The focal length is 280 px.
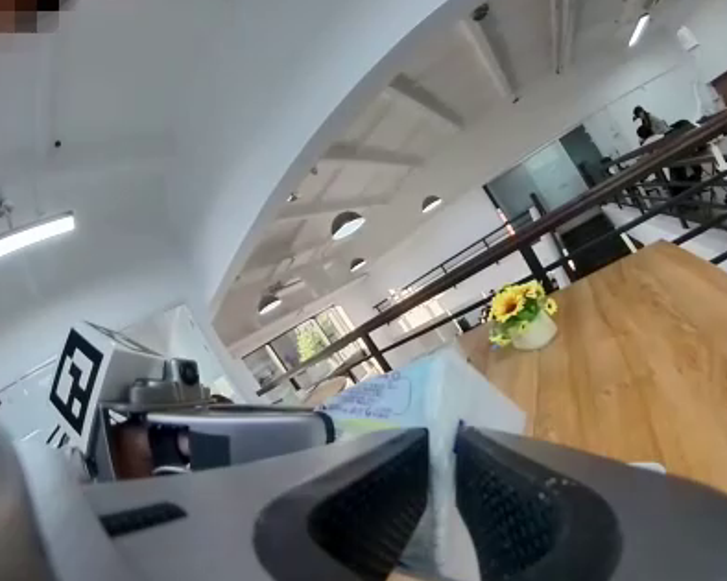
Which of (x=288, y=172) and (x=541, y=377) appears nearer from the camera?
(x=541, y=377)

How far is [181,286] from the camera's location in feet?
11.043

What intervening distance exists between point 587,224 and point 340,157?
15.729 ft

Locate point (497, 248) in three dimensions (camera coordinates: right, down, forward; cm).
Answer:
(63.4, -20.9, 122.1)

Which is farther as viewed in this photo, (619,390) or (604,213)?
(604,213)

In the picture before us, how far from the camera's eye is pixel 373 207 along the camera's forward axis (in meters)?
6.703

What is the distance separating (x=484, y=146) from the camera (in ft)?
17.652

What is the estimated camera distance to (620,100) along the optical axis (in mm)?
3447

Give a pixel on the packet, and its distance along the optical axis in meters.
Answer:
(416, 399), 0.117 meters

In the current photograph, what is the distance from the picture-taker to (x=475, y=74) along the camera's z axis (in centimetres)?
388.0

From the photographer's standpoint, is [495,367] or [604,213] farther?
[604,213]

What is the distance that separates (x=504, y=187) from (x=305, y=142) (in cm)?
568.1

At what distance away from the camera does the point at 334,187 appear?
549.2 centimetres

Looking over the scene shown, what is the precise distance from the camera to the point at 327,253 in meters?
7.063

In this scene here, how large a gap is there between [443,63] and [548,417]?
4.968 meters

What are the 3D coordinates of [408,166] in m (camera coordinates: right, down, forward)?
(0.902, -2.730, 5.799)

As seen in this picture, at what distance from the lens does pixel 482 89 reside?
4.307 m

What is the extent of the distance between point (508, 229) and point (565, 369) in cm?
614.6
